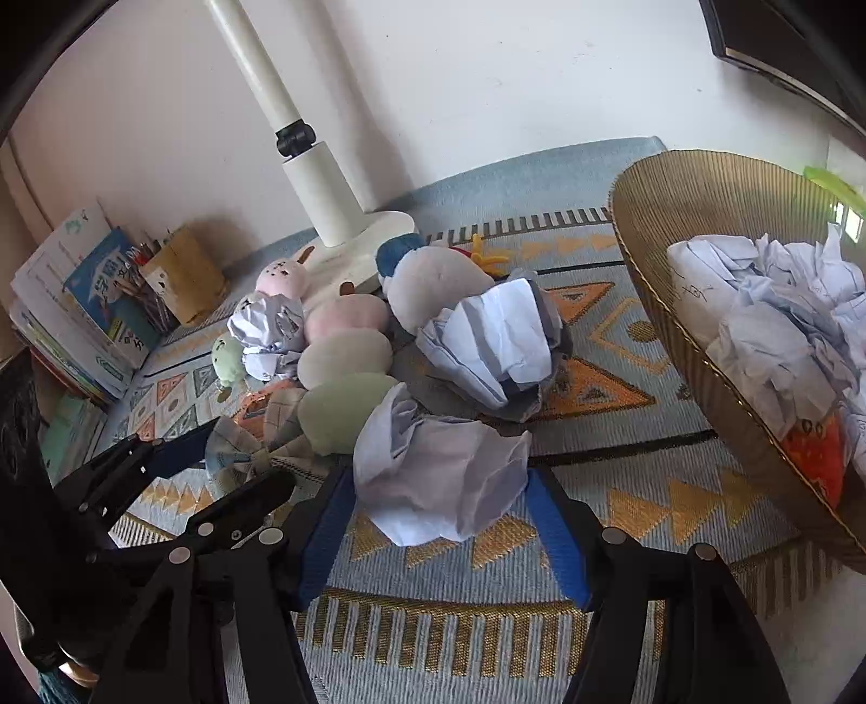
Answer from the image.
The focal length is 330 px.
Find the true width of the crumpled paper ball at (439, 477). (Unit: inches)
approx. 2.2 in
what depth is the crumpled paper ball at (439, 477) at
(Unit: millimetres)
approx. 99 mm
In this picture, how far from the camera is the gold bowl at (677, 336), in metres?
approx. 0.070 m
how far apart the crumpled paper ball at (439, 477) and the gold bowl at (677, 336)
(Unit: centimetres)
approx. 8.0 cm
